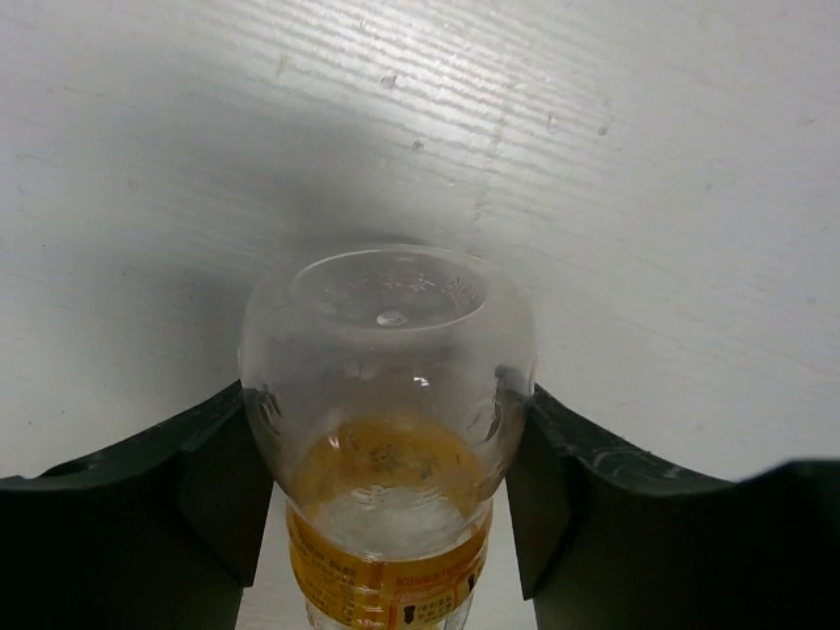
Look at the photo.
### How far would my fingertips travel in a straight line to get to the bottle? Report lengths in meters.
Measured from the fingertips, the bottle is 0.008 m away.

